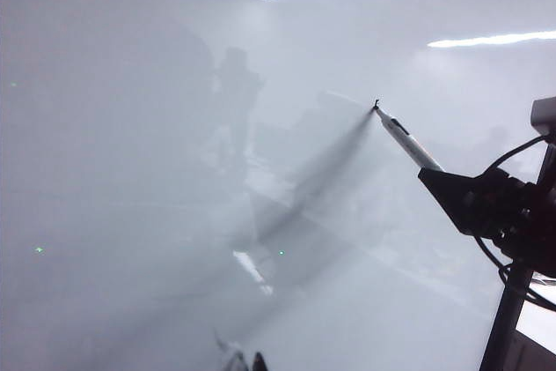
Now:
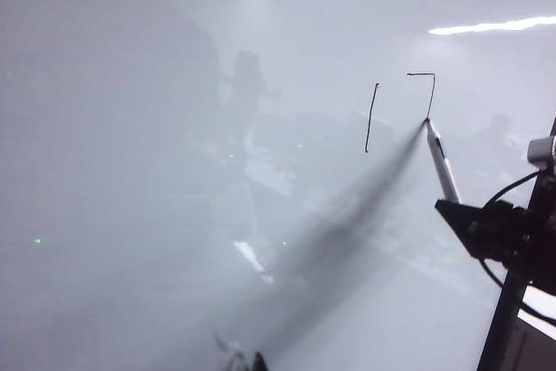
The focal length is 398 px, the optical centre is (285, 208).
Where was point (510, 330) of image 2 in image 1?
[509, 343]
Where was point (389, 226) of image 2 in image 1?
[386, 236]
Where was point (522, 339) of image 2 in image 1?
[520, 353]
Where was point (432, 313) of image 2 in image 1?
[430, 324]
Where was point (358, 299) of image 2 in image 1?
[356, 309]
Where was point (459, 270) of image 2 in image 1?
[457, 281]
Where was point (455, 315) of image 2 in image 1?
[453, 326]
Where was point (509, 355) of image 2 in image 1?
[508, 368]
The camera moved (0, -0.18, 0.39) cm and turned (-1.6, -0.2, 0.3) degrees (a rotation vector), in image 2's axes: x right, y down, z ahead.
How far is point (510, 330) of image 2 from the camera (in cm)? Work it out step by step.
Match in image 1: (509, 343)
Lens distortion: small
Corrected for the turn = (509, 343) rotated by (1.6, 0.2, -0.3) degrees = (509, 330)
Shift in x = 509 - 510 = -1 px, too small to triangulate
Depth by eye: about 64.6 cm
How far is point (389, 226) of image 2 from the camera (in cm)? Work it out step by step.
Match in image 1: (386, 236)
Lens distortion: small
Corrected for the turn = (386, 236) rotated by (1.6, 0.2, -0.3) degrees = (387, 224)
Shift in x = 387 - 389 = -2 px, too small to triangulate
Depth by eye: about 42.7 cm
